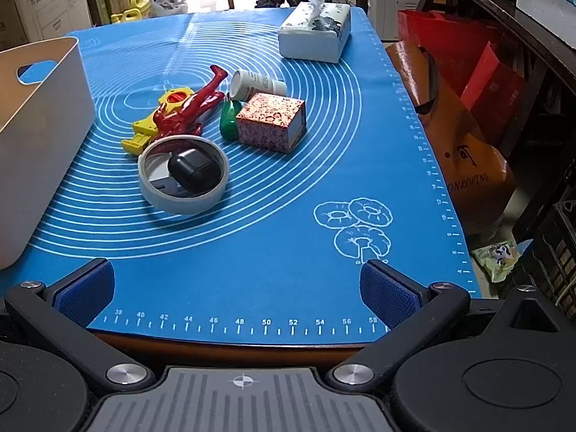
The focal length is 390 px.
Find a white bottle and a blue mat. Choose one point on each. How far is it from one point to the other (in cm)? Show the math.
White bottle: at (256, 84), depth ≈ 42.9 cm
Blue mat: at (271, 225), depth ≈ 33.2 cm
Offset in the image plane ≈ 14.6 cm
Depth offset = 42.9 - 33.2 = 9.7 cm
Total distance = sqrt(offset in the image plane^2 + depth offset^2) = sqrt(14.6^2 + 9.7^2) = 17.5 cm
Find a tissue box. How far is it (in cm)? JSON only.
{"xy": [316, 31], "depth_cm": 51.3}
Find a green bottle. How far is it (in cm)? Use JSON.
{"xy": [230, 124], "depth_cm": 41.3}
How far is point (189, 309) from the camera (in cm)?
27.9
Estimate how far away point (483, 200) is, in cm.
70.5
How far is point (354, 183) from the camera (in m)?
0.36
